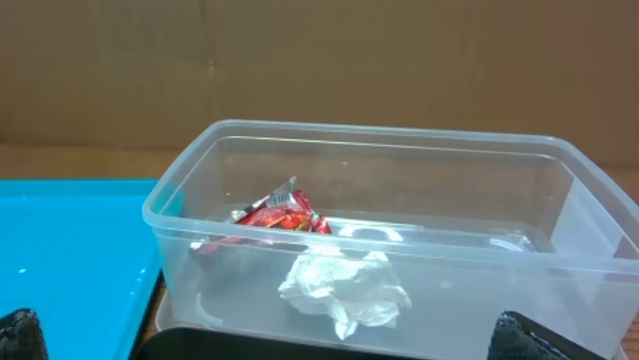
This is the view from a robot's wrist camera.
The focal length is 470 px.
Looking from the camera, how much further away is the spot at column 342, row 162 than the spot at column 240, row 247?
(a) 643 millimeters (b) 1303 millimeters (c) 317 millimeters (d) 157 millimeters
d
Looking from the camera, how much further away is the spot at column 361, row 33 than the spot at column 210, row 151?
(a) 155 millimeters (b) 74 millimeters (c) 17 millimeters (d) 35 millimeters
a
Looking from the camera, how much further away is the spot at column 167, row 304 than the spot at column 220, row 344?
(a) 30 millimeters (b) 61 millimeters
b
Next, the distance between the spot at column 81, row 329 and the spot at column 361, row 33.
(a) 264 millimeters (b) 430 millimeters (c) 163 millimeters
b
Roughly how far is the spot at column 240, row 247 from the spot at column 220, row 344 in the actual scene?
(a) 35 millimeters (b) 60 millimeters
b
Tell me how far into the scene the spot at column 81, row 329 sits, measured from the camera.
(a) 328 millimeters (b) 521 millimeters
a
